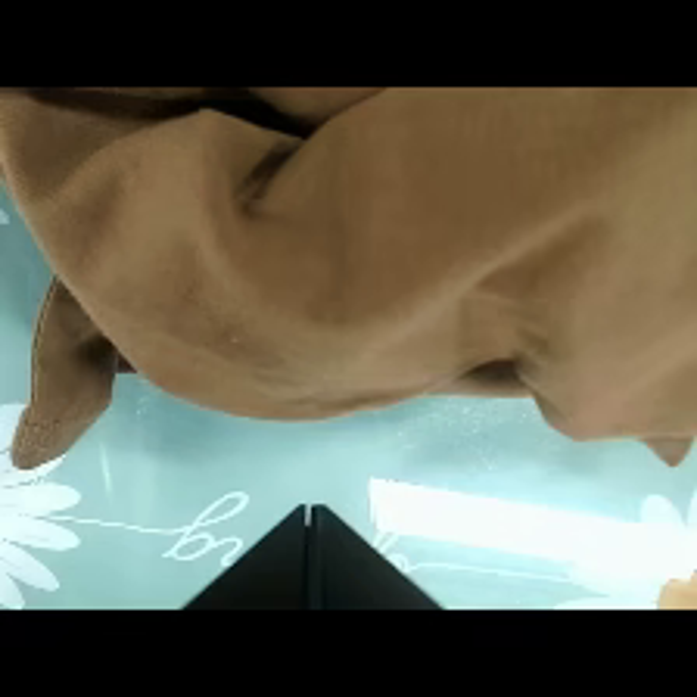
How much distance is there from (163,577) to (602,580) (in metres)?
0.19

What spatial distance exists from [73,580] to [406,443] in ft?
0.51

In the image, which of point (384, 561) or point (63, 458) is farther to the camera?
point (63, 458)

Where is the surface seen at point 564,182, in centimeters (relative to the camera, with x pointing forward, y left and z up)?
(16.2, -6.0, 4.7)

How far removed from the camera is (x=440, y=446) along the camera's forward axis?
0.911ft

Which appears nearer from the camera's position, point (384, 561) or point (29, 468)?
point (384, 561)

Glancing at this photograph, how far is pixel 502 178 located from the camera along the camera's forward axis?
0.540 ft

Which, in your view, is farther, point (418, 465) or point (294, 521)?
point (418, 465)

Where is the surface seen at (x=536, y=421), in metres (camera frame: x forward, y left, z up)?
(0.272, -0.089, -0.013)

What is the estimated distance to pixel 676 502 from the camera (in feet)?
0.95

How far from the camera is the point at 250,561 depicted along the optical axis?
0.501ft

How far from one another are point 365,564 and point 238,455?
133mm

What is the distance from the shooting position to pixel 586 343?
0.608 feet

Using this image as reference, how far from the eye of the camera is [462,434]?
0.28m

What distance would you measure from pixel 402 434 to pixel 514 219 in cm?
12.4

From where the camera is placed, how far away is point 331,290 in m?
0.17

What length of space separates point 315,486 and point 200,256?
139 mm

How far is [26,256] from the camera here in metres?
0.24

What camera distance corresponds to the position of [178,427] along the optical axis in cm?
27.2

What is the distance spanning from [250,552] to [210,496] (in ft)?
0.43

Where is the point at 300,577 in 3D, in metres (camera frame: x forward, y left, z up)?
(0.157, 0.001, -0.042)
